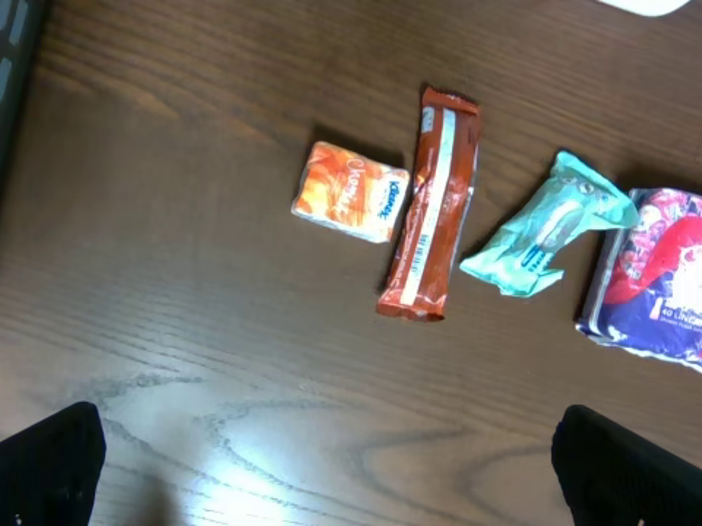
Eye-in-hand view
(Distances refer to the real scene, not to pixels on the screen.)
Query: How much is the distance from the spot at <123, 154> to the spot at <538, 92>?
Result: approx. 0.325 m
Query: I'm checking: the spot at <440, 186> further than 0.8 m from the camera?
Result: no
Query: 0.55 m: is the spot at <91, 75> farther than that from the camera?
Result: no
Query: What depth would a depth sensor at the camera report for the spot at <123, 154>?
Result: approx. 0.332 m
Query: does the spot at <116, 244> exceed 0.6 m in distance from the camera
Result: no
Query: Work out how far the spot at <454, 374> is from the spot at <91, 75>.
Result: approx. 0.354 m
Query: Guess how far the spot at <454, 374> is from the lens.
Result: approx. 0.389 m
